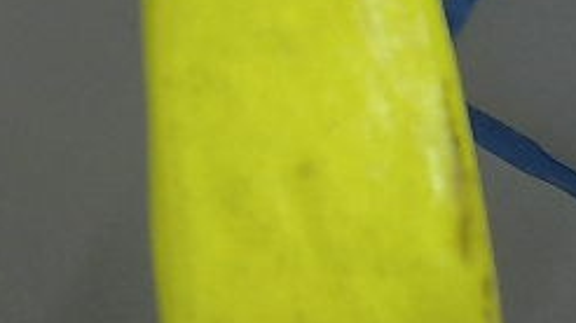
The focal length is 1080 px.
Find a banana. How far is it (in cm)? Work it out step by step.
Position in the image: (317, 218)
Edges: (150, 170), (468, 133)
Size in pixels = sqrt((468 - 150)^2 + (170 - 133)^2) = 320 px
Real size: about 3.9 cm
Distance = focal length * real size / size in pixels = 1080 * 3.9 / 320 = 13.2 cm
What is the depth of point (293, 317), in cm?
12.2
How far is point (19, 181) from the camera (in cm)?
37.8
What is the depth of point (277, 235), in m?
0.124
